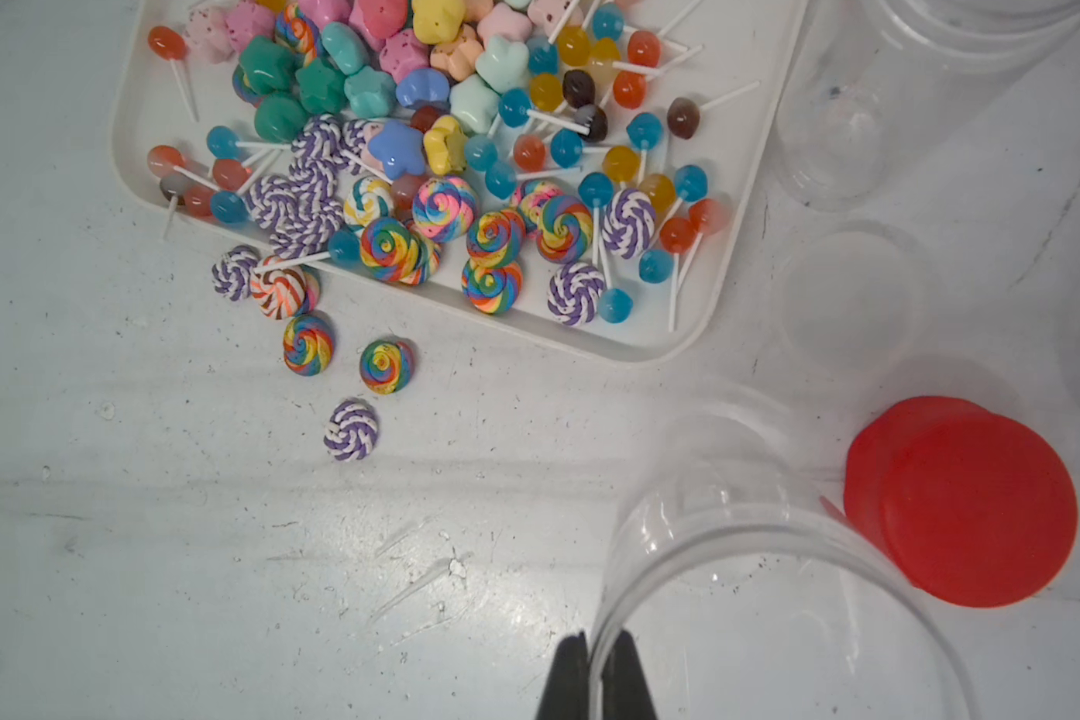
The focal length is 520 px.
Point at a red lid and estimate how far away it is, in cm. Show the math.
Pixel: (959, 494)
Opposite edges: (898, 565), (1031, 430)
Apparent span = sqrt((1031 - 898)^2 + (565 - 430)^2) = 190 px
Real span: about 6.4 cm
Depth = focal length * real span / apparent span = 520 * 6.4 / 190 = 17.5 cm
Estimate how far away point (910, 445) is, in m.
0.187
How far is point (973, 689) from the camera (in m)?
0.209
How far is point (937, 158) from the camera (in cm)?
21.3
